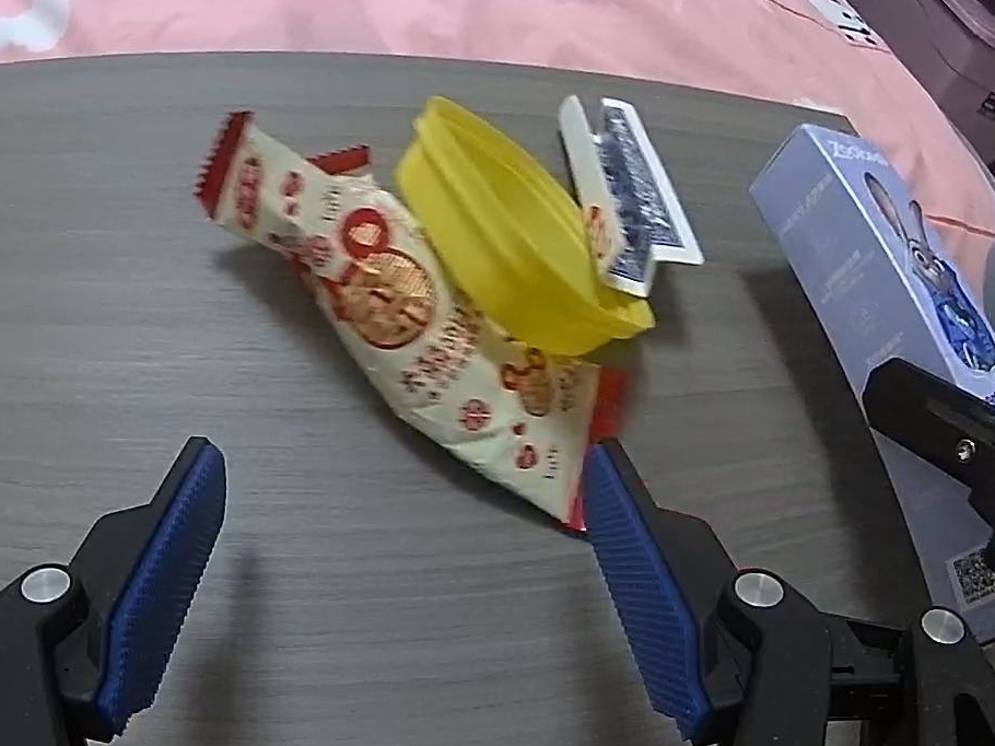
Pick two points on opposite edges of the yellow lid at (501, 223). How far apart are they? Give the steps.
Actual size: about 6.7 cm
Edges: (422, 112), (592, 350)
Size in the image = sqrt((592 - 422)^2 + (350 - 112)^2) = 292 px
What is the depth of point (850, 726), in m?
0.118
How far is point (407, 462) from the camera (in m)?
0.153
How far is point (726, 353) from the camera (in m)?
0.184
